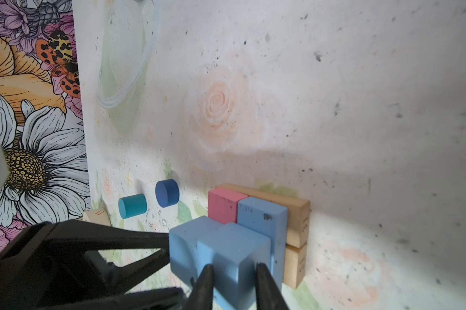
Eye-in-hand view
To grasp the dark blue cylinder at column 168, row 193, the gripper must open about 3 cm.
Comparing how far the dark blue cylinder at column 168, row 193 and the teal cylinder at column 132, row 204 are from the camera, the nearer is the dark blue cylinder.
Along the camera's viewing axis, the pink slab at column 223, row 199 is 13 cm out.
